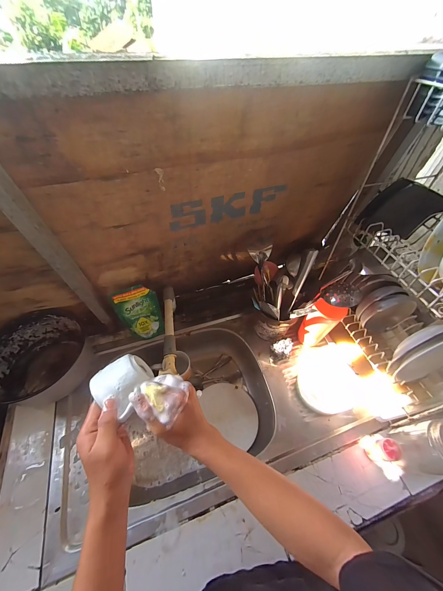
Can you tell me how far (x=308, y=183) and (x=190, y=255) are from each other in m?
0.355

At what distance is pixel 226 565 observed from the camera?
1.418 ft

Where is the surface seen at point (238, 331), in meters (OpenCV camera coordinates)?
(0.056, 0.118, 0.750)

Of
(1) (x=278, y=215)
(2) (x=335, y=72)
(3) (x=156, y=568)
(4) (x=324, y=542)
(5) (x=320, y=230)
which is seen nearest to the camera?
(4) (x=324, y=542)

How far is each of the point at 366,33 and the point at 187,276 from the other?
28.33 inches

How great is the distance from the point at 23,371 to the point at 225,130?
790mm

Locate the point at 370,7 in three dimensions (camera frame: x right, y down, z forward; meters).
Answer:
(0.321, -0.621, 0.494)

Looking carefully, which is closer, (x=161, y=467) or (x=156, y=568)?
(x=156, y=568)

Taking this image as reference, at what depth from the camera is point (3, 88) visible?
0.255 meters

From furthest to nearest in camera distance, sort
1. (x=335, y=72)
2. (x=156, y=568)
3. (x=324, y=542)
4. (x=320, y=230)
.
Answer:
(x=320, y=230)
(x=156, y=568)
(x=335, y=72)
(x=324, y=542)

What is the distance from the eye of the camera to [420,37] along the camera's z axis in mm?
456

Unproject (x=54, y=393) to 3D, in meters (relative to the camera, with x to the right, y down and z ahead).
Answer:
(-0.442, 0.258, 0.606)

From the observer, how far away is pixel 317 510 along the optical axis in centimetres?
29.4

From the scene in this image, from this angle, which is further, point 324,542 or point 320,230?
point 320,230

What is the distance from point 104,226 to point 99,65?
0.847 feet

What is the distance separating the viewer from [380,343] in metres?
0.717

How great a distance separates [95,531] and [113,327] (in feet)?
1.703

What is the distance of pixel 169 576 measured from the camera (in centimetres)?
42.2

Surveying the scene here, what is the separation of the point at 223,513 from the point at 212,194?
0.672 meters

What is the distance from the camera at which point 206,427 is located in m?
0.335

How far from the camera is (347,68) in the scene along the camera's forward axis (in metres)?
0.349

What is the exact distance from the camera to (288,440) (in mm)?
559

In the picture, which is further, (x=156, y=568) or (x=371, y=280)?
(x=371, y=280)
